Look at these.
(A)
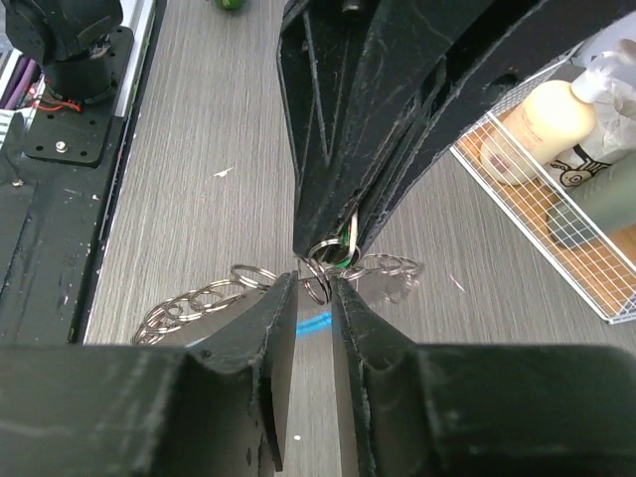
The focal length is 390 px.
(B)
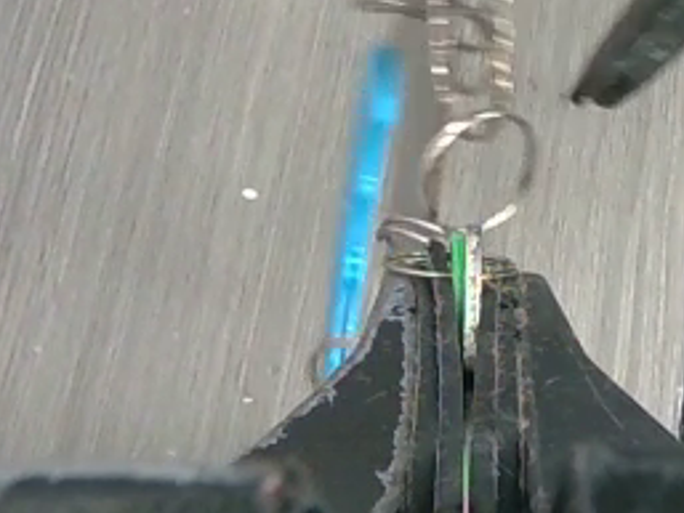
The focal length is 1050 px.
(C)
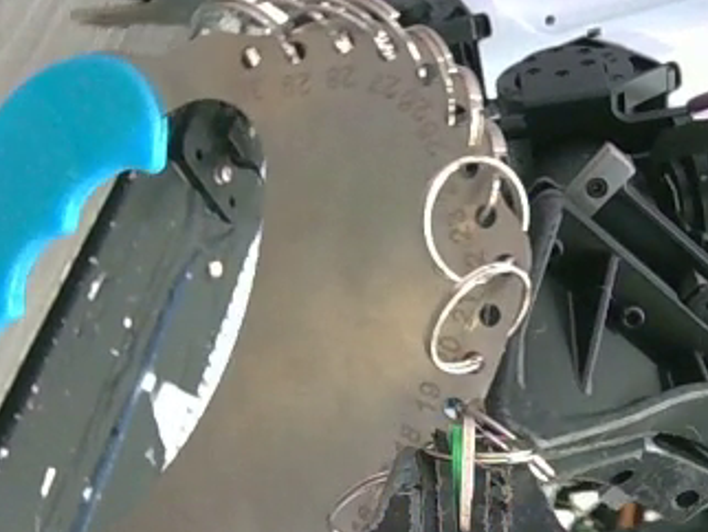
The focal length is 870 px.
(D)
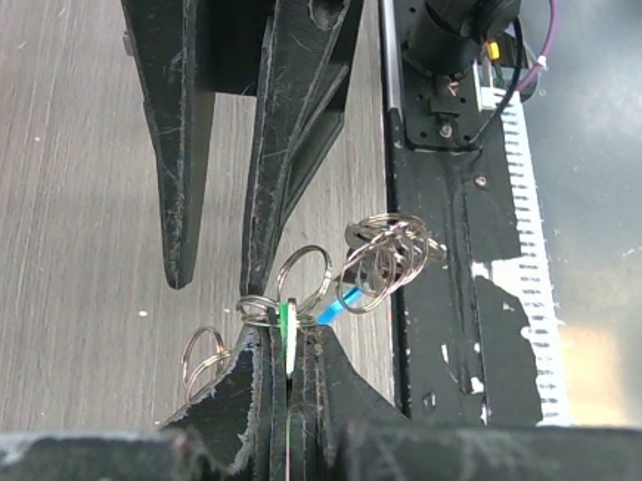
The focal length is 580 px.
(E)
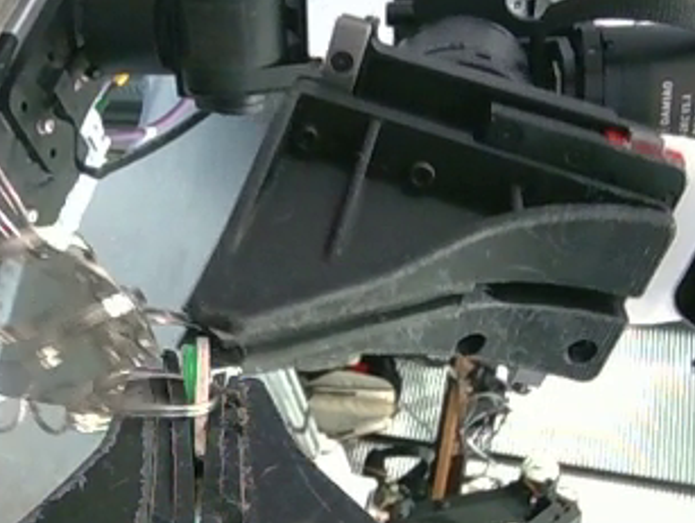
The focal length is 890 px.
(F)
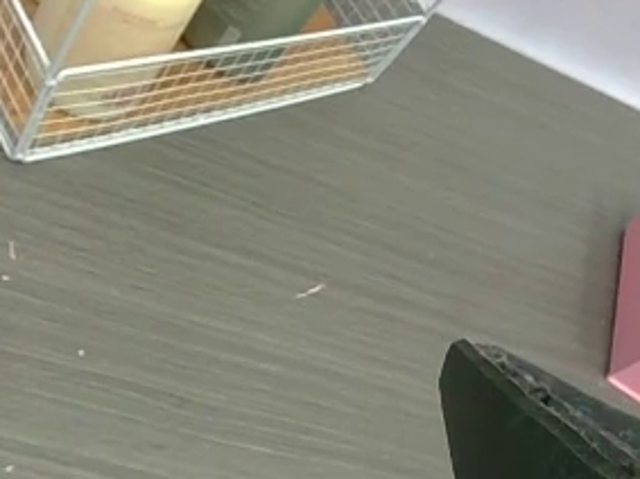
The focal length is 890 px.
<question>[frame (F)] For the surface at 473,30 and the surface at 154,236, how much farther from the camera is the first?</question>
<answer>about 11.5 inches</answer>
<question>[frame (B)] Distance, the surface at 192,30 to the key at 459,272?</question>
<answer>about 12.8 inches</answer>
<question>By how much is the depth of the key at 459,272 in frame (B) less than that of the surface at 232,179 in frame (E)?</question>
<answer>27.1 inches</answer>
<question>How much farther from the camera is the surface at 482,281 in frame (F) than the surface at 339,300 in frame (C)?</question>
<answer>18.7 inches</answer>
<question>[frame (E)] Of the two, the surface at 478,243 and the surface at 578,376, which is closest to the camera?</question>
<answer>the surface at 478,243</answer>
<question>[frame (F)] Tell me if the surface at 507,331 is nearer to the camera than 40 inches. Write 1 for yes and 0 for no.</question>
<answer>1</answer>
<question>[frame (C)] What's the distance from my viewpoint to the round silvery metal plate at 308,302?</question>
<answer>about 6.7 inches</answer>
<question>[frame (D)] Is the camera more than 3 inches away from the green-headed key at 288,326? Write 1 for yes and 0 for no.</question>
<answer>1</answer>
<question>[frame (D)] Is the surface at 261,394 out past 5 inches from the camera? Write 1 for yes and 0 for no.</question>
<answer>0</answer>
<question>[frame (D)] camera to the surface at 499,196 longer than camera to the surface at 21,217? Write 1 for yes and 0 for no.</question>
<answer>1</answer>
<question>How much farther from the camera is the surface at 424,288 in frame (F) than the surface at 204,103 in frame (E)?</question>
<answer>3.9 inches</answer>
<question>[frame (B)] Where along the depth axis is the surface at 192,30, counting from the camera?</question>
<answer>about 17.1 inches</answer>
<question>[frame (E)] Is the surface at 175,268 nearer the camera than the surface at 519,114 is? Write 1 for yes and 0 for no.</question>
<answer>0</answer>
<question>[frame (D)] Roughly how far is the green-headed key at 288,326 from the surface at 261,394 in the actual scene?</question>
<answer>about 1.5 inches</answer>
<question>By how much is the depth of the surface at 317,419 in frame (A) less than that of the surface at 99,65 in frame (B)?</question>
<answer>3.0 inches</answer>
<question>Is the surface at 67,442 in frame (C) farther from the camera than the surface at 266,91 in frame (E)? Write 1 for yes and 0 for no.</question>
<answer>0</answer>
